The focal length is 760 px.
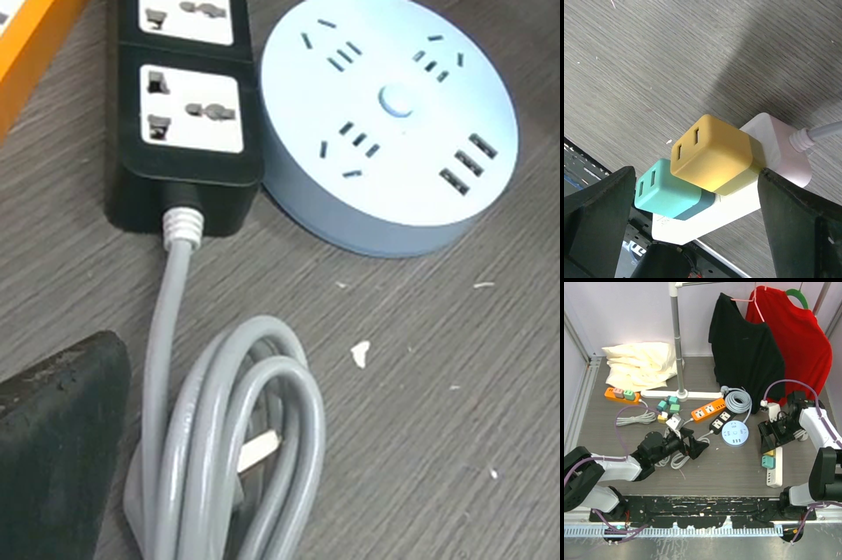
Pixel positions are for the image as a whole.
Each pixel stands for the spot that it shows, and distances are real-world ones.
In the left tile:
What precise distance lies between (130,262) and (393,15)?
147 mm

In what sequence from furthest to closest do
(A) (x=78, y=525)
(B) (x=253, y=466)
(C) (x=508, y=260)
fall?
(C) (x=508, y=260)
(B) (x=253, y=466)
(A) (x=78, y=525)

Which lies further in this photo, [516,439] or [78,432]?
[516,439]

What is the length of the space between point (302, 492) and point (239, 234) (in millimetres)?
105

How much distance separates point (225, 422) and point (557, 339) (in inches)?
6.16

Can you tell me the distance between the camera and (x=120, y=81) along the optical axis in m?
0.257

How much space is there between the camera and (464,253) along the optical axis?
30.4cm

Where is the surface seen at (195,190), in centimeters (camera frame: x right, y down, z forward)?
(-2.7, -2.9, 25.0)

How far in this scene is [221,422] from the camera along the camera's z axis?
19.8 cm

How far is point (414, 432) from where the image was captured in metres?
0.260

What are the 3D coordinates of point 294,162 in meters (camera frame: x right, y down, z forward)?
(0.006, -0.041, 0.266)

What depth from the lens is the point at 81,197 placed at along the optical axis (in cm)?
27.0

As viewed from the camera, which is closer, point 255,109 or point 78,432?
point 78,432

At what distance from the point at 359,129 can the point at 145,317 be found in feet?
0.334

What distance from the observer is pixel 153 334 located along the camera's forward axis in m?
0.227

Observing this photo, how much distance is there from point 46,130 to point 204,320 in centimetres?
9.0

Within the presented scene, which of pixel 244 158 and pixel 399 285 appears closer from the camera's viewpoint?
pixel 244 158

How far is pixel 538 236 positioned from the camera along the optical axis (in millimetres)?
319

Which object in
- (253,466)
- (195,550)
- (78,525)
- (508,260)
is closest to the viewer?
(78,525)

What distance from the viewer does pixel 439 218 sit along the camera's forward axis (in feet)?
0.892

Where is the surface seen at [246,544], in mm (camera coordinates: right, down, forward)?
(-8, 68, 199)

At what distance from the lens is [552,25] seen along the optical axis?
39.4cm

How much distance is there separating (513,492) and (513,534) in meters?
0.014
